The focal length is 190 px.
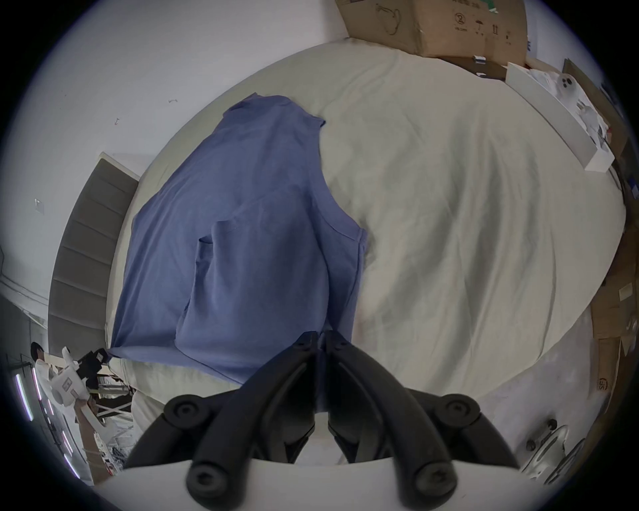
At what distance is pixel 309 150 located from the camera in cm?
21.3

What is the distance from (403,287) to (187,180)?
44.0 centimetres

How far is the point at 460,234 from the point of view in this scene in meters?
0.127

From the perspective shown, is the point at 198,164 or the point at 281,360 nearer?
the point at 281,360

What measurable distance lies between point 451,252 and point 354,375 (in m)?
0.120

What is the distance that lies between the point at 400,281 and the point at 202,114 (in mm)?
965

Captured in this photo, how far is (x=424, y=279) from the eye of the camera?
5.02 inches

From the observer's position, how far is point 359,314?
137 mm

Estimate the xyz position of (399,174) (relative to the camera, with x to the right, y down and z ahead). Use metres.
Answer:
(0.078, -0.080, 0.164)

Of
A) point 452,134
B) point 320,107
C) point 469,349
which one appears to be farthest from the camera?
point 320,107

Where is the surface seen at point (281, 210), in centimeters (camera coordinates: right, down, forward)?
(-4.1, -4.9, 19.6)

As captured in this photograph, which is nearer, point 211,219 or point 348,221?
point 348,221

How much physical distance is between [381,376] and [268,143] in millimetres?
306

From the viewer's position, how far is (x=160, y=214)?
33.8 centimetres

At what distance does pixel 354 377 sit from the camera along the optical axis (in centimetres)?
6.4

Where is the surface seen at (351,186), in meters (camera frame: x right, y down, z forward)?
(0.031, -0.069, 0.177)

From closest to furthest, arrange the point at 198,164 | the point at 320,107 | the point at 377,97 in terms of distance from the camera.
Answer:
the point at 377,97 → the point at 320,107 → the point at 198,164

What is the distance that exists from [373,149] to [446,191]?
9.1 centimetres

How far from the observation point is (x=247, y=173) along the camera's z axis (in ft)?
0.804

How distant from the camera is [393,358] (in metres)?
0.116

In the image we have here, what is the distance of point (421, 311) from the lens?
0.121m

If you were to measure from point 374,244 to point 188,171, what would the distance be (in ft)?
1.434

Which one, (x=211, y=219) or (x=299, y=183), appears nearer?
(x=299, y=183)
